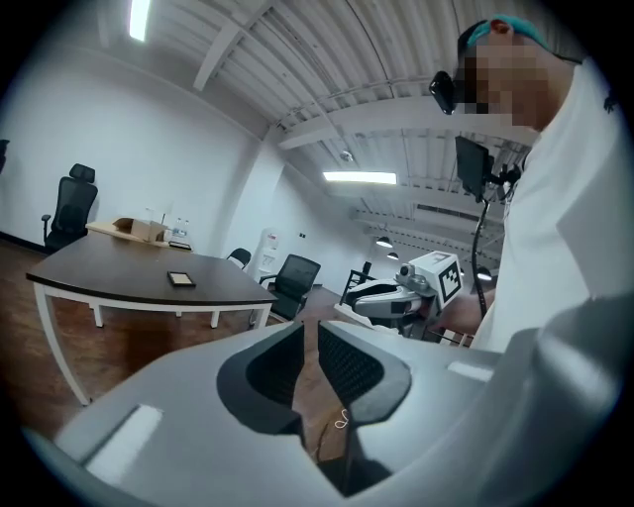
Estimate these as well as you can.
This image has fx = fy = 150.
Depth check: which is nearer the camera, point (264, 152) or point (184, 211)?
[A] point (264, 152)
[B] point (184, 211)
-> [B] point (184, 211)
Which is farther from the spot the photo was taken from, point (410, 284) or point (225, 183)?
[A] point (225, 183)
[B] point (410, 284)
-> [A] point (225, 183)
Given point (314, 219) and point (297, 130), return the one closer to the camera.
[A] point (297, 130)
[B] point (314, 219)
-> [A] point (297, 130)
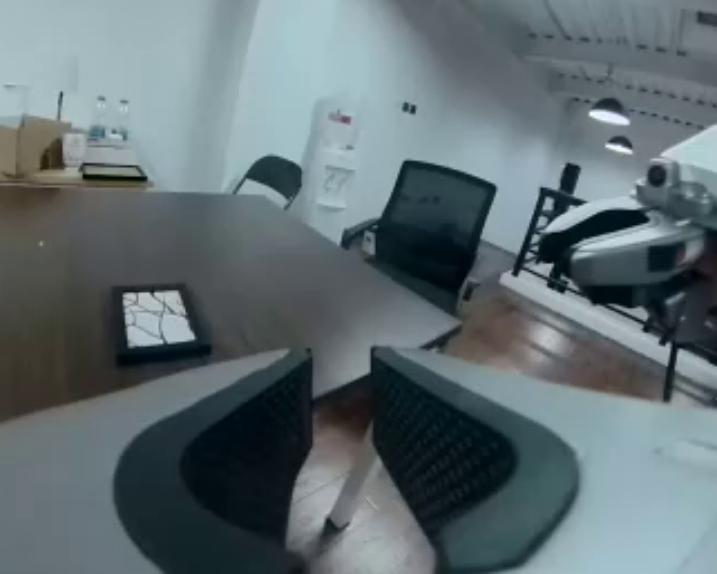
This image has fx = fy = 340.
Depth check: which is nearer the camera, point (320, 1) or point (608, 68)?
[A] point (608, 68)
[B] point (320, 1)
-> [B] point (320, 1)
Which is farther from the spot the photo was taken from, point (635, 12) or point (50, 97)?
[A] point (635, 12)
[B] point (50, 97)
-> [A] point (635, 12)
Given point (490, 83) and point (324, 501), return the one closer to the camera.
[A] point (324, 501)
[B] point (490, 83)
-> [A] point (324, 501)
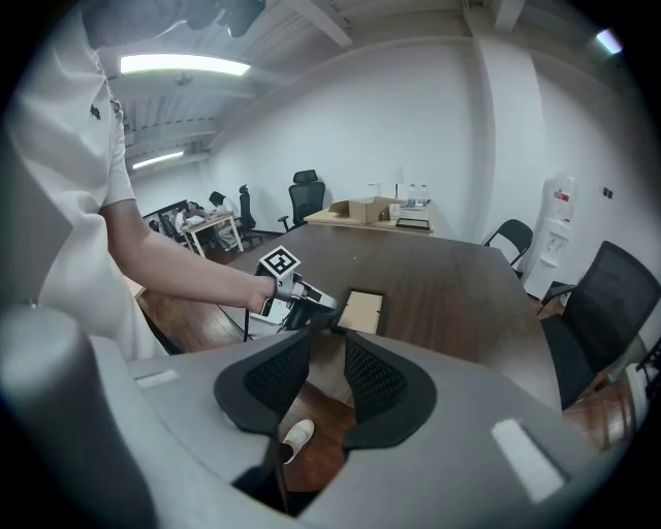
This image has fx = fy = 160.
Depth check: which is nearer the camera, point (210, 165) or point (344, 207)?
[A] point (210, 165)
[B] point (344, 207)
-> [B] point (344, 207)
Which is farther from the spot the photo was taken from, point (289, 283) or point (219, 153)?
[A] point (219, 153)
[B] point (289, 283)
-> [A] point (219, 153)
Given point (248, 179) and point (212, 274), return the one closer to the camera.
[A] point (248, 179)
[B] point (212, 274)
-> [B] point (212, 274)
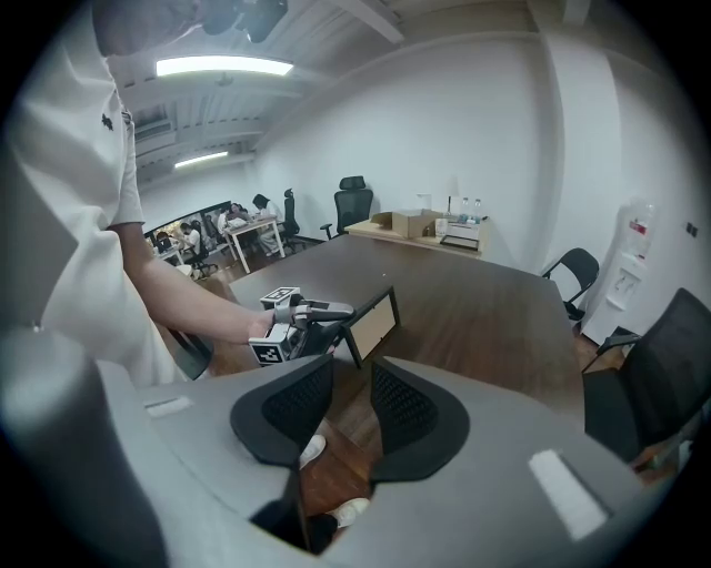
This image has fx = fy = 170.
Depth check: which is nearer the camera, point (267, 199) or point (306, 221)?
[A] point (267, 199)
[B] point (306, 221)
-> [A] point (267, 199)
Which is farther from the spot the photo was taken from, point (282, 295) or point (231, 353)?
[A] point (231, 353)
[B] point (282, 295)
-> [A] point (231, 353)
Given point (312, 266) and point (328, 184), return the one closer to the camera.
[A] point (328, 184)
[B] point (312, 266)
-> [B] point (312, 266)
